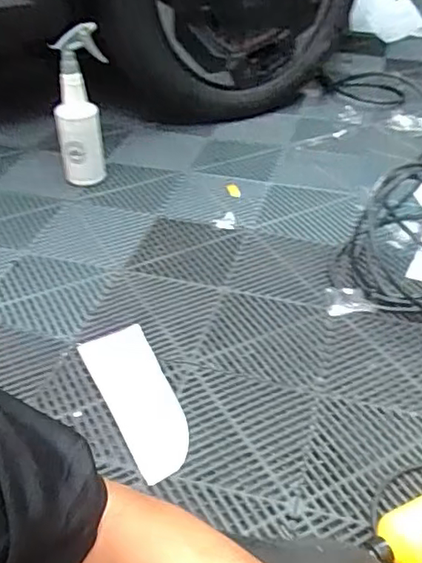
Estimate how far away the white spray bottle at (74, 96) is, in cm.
121.6
